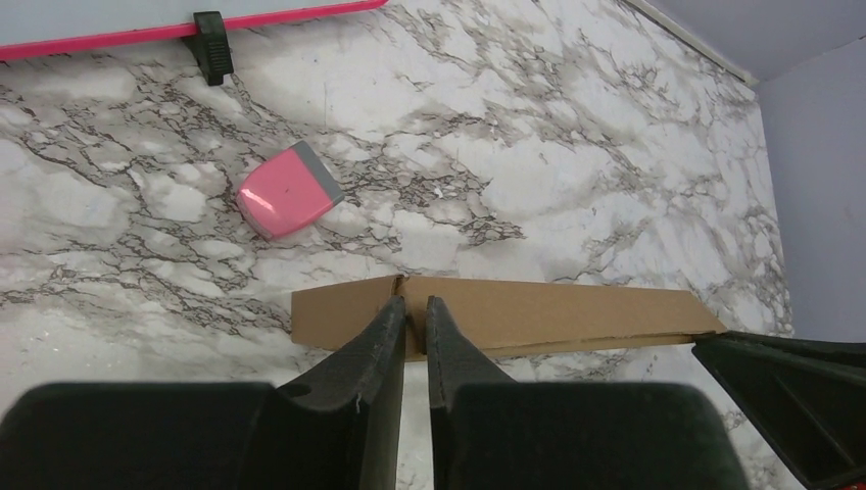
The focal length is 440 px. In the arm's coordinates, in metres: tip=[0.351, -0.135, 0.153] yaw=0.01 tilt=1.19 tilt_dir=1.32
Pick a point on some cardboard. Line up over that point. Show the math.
Cardboard: pixel (518, 319)
Going straight down, the gripper lands at: (331, 322)
Error right in the image ≈ 0.055 m
Error up in the image ≈ -0.002 m
Image right, in the arm's axes = (cos(yaw), sin(yaw)) = (cos(0.01), sin(0.01)) = (1.000, 0.010)
Image up, in the arm's axes = (-sin(yaw), cos(yaw)) = (-0.010, 1.000)
Move = error right × image right + error up × image up = 0.055 × (1.000, 0.010) + (-0.002) × (-0.010, 1.000) = (0.055, -0.001) m
Goal = tip + move = (0.351, -0.135) + (0.055, -0.001) = (0.406, -0.136) m
Distance to move = √(0.055² + (-0.001)²) = 0.055 m
Lined up already (within 0.02 m)? 0.055 ≥ 0.02, so no
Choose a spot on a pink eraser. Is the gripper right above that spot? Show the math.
Pink eraser: pixel (290, 191)
Going straight down, the gripper lands at: (331, 322)
Error right in the image ≈ -0.015 m
Error up in the image ≈ 0.076 m
Image right, in the arm's axes = (cos(yaw), sin(yaw)) = (cos(0.01), sin(0.01)) = (1.000, 0.010)
Image up, in the arm's axes = (-sin(yaw), cos(yaw)) = (-0.010, 1.000)
Move = error right × image right + error up × image up = -0.015 × (1.000, 0.010) + 0.076 × (-0.010, 1.000) = (-0.016, 0.076) m
Goal = tip + move = (0.351, -0.135) + (-0.016, 0.076) = (0.335, -0.059) m
Distance to move = √((-0.016)² + 0.076²) = 0.078 m
Lined up (within 0.02 m)? 0.078 ≥ 0.02, so no
